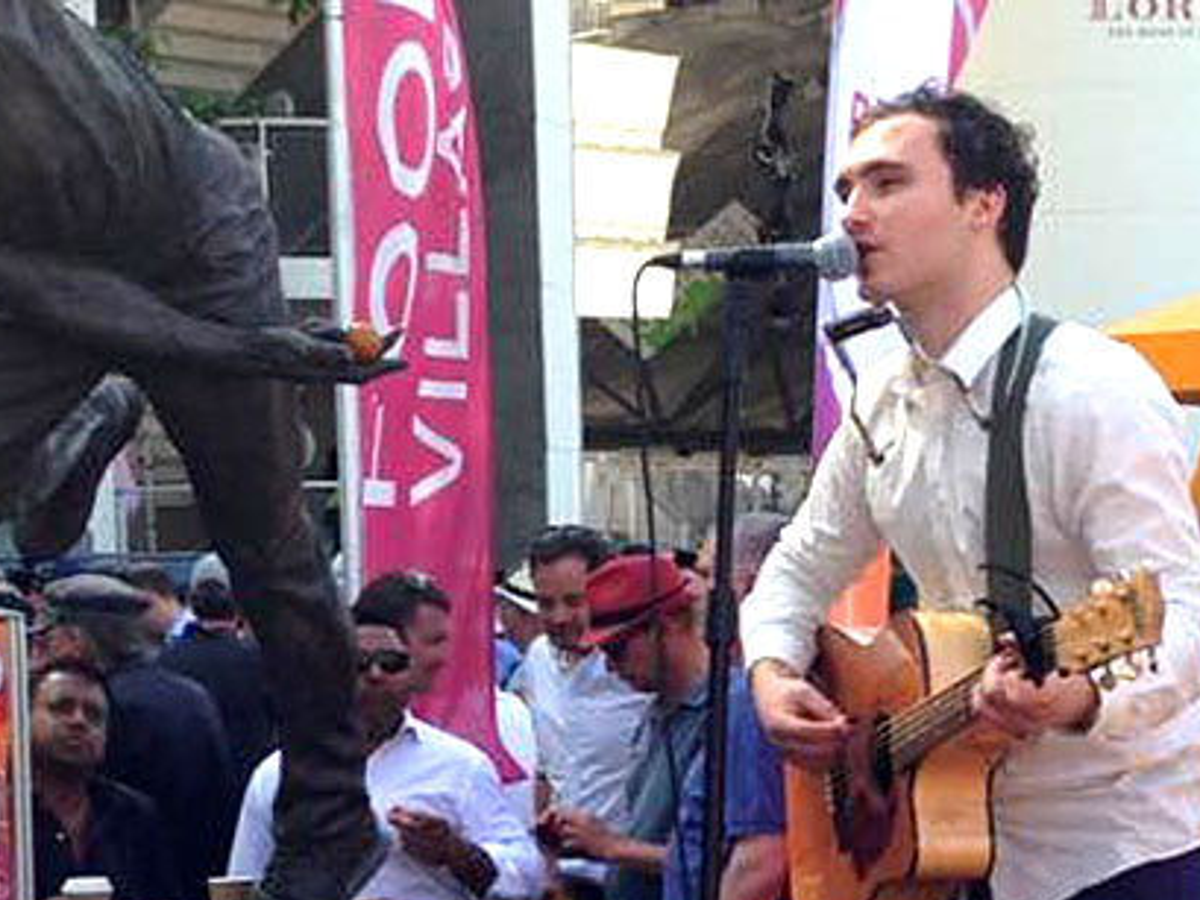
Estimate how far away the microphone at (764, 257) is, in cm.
470.7
